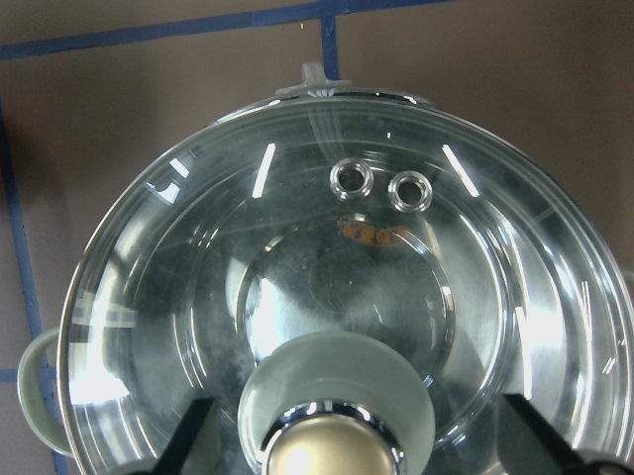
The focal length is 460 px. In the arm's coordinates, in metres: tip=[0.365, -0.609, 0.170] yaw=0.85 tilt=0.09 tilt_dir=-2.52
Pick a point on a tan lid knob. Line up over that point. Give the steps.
Tan lid knob: at (324, 444)
Where the gripper would land: (354, 406)
Offset right in the picture ≈ -0.008 m
Offset up in the picture ≈ 0.002 m
Picture right, in the arm's axes = (cos(yaw), sin(yaw)) = (cos(0.85), sin(0.85)) = (0.660, 0.751)
Picture up, in the arm's axes = (-sin(yaw), cos(yaw)) = (-0.751, 0.660)
Move = offset right × picture right + offset up × picture up = -0.008 × (0.660, 0.751) + 0.002 × (-0.751, 0.660) = (-0.007, -0.005) m
New position = tip + move = (0.365, -0.609) + (-0.007, -0.005) = (0.358, -0.614) m
Distance to move = √((-0.007)² + (-0.005)²) = 0.009 m
Lined up before moving (within 0.02 m)? 0.009 < 0.02, so yes
